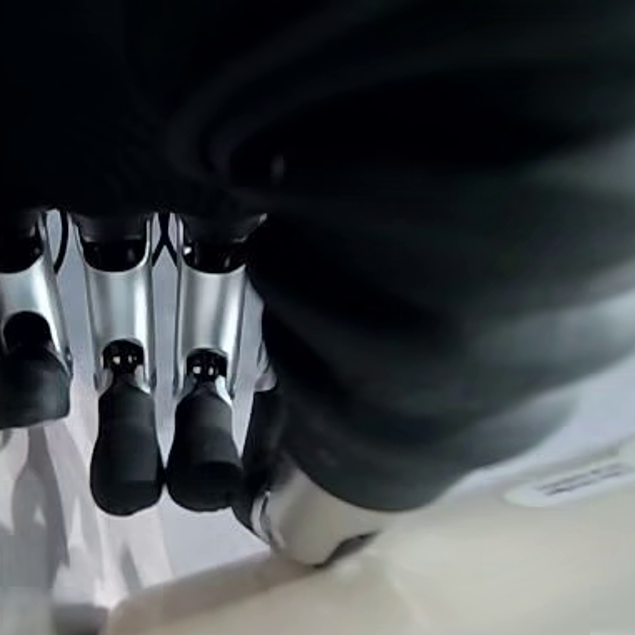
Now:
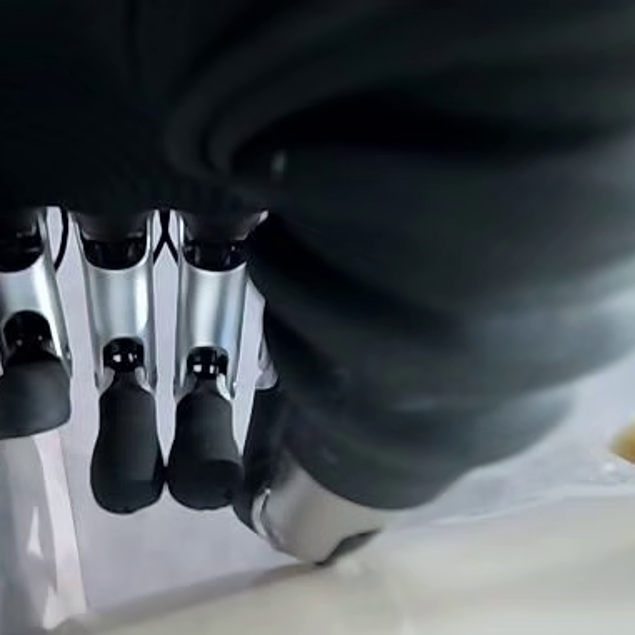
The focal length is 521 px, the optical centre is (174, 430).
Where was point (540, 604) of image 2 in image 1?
out of view
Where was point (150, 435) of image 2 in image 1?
on the gripper
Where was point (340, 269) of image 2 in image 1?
on the gripper
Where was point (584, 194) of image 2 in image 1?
on the gripper
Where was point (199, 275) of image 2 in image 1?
on the gripper
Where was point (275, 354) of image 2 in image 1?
on the gripper
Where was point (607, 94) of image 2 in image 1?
on the gripper
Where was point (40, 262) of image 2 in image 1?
on the gripper
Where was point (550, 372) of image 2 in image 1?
on the gripper
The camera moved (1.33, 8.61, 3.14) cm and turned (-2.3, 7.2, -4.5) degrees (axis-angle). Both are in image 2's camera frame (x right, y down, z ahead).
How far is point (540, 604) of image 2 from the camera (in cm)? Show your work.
Match in image 1: out of view, so can't triangulate
Depth: about 13.0 cm
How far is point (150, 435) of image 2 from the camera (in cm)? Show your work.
Match in image 1: it moves with the camera, so can't triangulate
Depth: about 14.1 cm
